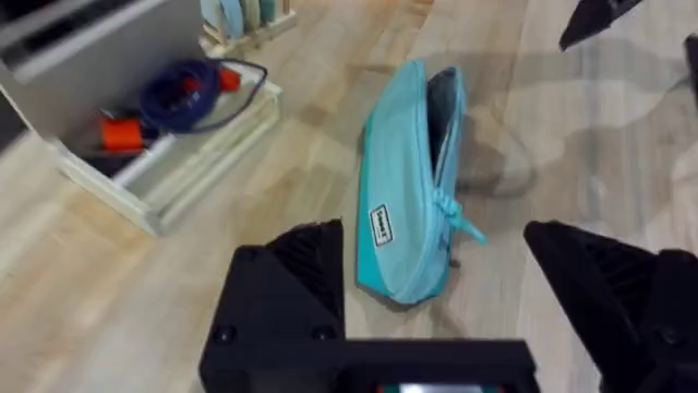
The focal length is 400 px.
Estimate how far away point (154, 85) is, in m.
0.379
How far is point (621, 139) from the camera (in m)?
0.476
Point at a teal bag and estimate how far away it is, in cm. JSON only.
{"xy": [410, 209], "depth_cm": 30.1}
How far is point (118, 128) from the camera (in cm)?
35.3
